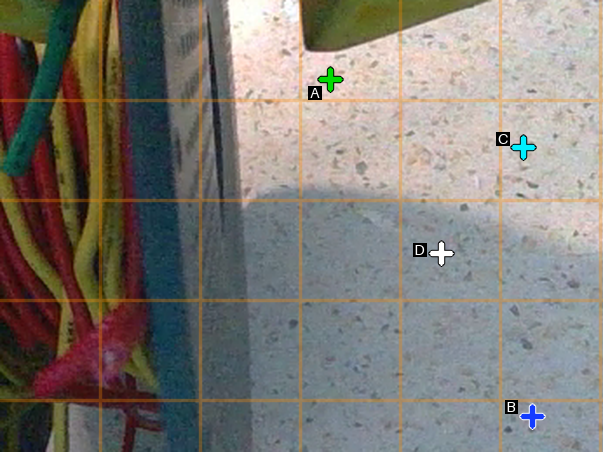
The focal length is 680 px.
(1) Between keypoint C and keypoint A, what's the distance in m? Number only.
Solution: 0.075
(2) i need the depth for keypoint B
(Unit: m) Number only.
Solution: 0.237
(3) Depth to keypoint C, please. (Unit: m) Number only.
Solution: 0.261
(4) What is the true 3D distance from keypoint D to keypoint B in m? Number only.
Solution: 0.062
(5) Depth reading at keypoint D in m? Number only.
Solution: 0.250
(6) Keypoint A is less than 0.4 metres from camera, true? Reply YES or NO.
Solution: YES
